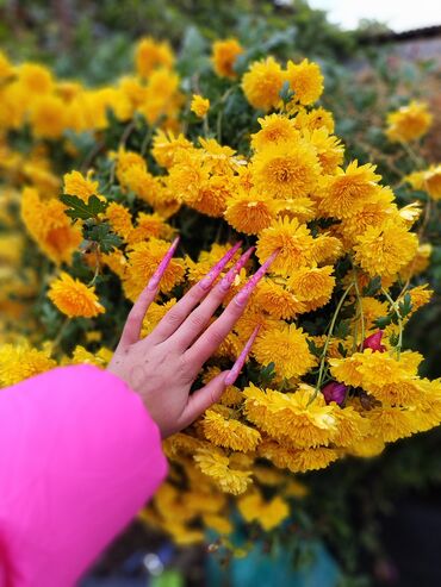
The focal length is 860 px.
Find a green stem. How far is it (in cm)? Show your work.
Pixel: (328, 342)
Opposite edges: (309, 404), (352, 282)
Size in pixels = sqrt((352 - 309)^2 + (404 - 282)^2) = 129 px
Real size: about 9.3 cm
Distance = focal length * real size / size in pixels = 860 * 9.3 / 129 = 62.0 cm
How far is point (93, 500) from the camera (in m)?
0.558
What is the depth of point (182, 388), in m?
0.598
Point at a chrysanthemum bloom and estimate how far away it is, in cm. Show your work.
Pixel: (297, 456)
Opposite edges: (259, 453), (335, 460)
Size in pixels = sqrt((335 - 259)^2 + (460 - 453)^2) = 76 px
Real size: about 5.6 cm
Distance = focal length * real size / size in pixels = 860 * 5.6 / 76 = 63.4 cm
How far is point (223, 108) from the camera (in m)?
0.797
